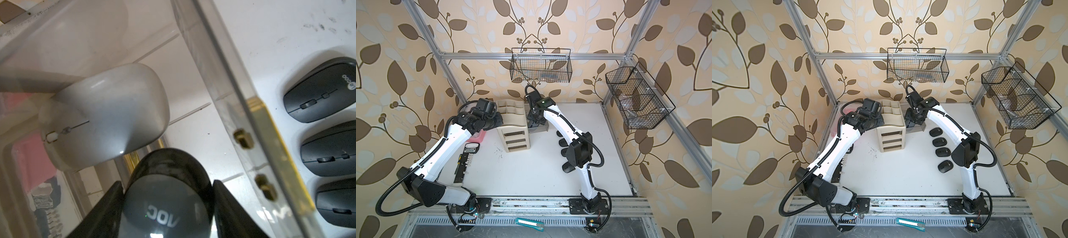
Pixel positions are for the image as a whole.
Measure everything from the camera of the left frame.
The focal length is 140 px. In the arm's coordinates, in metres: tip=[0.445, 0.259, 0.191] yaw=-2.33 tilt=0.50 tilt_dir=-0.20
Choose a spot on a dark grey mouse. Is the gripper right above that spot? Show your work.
Dark grey mouse: at (168, 215)
Where the gripper would land: (165, 190)
Error right in the image ~ 0.007 m
Error up in the image ~ -0.002 m
Image right, in the arm's axes = (cos(yaw), sin(yaw)) = (cos(-2.33), sin(-2.33)) = (-0.688, -0.725)
Image up, in the arm's axes = (-sin(yaw), cos(yaw)) = (0.725, -0.688)
Move = error right * image right + error up * image up = 0.007 * (-0.688, -0.725) + (-0.002) * (0.725, -0.688) = (-0.006, -0.004) m
Target = tip + move = (0.445, 0.259) + (-0.006, -0.004) = (0.439, 0.255) m
Length of the move = sqrt((-0.006)**2 + (-0.004)**2) = 0.007 m
Lined up (within 0.02 m)? 0.007 < 0.02, so yes
